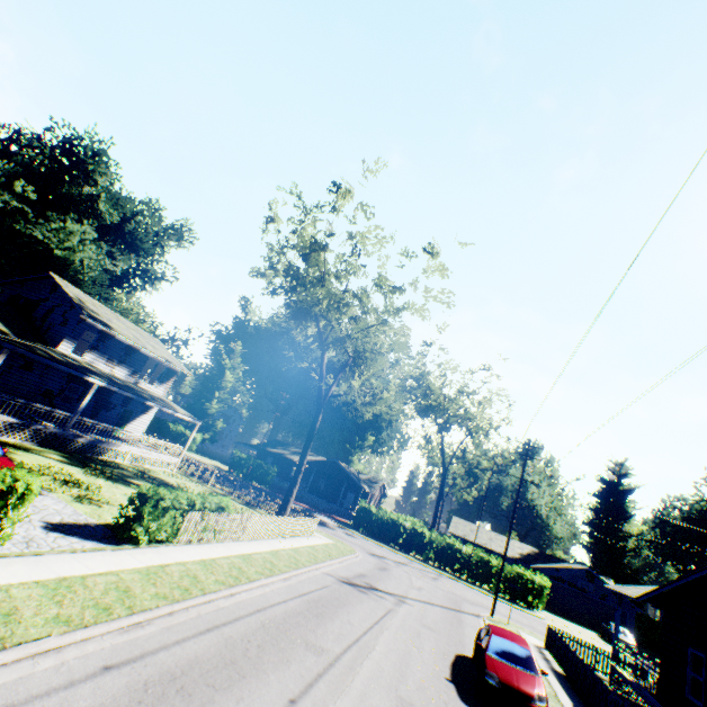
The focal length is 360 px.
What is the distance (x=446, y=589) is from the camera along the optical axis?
26702mm

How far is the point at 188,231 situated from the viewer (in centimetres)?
4854

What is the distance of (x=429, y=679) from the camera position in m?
10.9

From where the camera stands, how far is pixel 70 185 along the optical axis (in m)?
40.3

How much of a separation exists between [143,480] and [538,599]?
36316 millimetres

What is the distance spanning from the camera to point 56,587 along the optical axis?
787 centimetres

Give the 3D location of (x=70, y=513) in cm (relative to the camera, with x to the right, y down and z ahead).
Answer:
(-977, 555, 1245)

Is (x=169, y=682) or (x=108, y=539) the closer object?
(x=169, y=682)

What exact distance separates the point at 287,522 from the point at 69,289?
2312cm

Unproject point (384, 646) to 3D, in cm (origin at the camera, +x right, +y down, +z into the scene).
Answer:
(104, 982, 1197)

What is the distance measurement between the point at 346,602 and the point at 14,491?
481 inches

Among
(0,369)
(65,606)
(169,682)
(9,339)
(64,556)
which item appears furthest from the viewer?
(0,369)

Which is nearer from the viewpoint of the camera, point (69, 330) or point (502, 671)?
point (502, 671)

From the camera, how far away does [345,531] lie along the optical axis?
35407mm

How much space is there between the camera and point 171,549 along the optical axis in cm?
1262

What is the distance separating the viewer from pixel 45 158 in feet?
132

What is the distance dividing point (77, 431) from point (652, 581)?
106572 millimetres

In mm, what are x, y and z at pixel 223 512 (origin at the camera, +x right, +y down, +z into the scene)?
(-5645, 6935, 15625)

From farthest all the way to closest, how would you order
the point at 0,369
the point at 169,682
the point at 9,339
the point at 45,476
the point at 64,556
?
the point at 0,369
the point at 9,339
the point at 45,476
the point at 64,556
the point at 169,682

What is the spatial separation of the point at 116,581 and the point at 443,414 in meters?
48.3

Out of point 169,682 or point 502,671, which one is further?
point 502,671

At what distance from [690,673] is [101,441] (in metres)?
30.9

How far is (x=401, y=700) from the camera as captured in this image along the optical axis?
9.08 m
